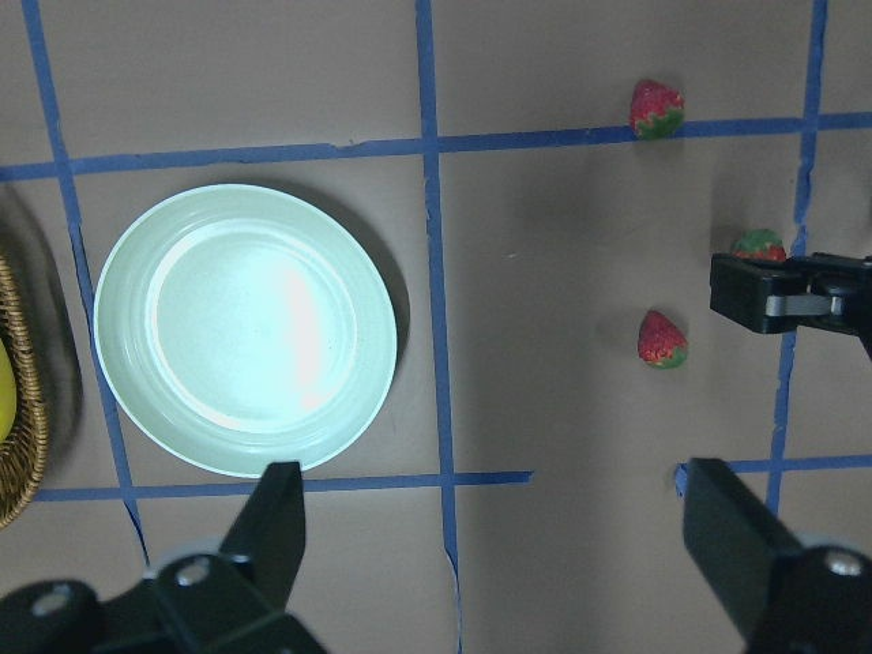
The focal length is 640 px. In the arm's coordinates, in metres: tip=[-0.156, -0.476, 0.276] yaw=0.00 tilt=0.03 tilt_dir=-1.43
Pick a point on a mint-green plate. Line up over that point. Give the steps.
Mint-green plate: pixel (245, 329)
Spot straight below the gripper: (471, 284)
Error right in the image ~ -0.154 m
Error up in the image ~ -0.028 m
Image right, in the arm's axes = (cos(yaw), sin(yaw)) = (cos(0.00), sin(0.00)) = (1.000, 0.000)
Image up, in the arm's axes = (-sin(yaw), cos(yaw)) = (0.000, 1.000)
Move = error right * image right + error up * image up = -0.154 * (1.000, 0.000) + (-0.028) * (0.000, 1.000) = (-0.154, -0.028) m
Goal = tip + move = (-0.156, -0.476) + (-0.154, -0.028) = (-0.310, -0.504) m
Length of the move = sqrt((-0.154)**2 + (-0.028)**2) = 0.157 m
Already lined up (within 0.02 m)? 0.157 >= 0.02, so no
